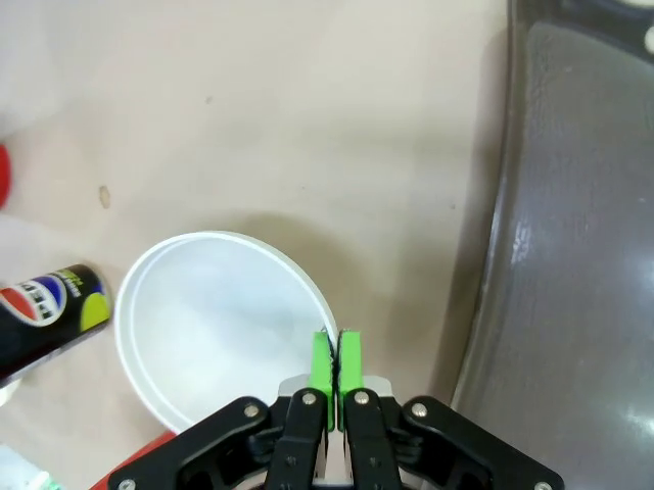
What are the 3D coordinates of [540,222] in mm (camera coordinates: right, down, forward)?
(110, -17, 175)

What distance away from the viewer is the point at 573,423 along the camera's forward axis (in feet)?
0.625

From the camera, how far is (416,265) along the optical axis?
193mm

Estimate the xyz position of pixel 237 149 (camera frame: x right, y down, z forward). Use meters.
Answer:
(-0.053, -0.058, 0.197)

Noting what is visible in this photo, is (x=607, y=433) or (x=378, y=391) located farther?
(x=607, y=433)

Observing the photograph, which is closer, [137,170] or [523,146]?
[523,146]

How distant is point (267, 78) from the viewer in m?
0.187

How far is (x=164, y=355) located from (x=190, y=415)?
0.119ft

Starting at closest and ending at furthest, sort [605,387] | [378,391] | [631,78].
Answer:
[378,391]
[631,78]
[605,387]

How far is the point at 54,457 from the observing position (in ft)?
0.949

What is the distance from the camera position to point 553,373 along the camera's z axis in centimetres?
18.7

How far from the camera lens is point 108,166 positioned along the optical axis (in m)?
0.212

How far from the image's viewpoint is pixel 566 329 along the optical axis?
0.182 meters

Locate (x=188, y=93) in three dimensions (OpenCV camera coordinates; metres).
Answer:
(-0.085, -0.095, 0.195)

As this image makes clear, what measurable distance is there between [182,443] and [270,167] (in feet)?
0.490

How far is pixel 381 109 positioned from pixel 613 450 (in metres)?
0.288

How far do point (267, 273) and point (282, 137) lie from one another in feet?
0.248

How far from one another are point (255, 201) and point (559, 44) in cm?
19.5

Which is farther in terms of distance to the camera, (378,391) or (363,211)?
(363,211)

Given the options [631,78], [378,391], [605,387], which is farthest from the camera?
[605,387]

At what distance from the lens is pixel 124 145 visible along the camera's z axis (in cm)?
20.7

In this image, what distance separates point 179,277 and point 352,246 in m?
0.091

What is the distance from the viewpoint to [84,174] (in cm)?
21.6
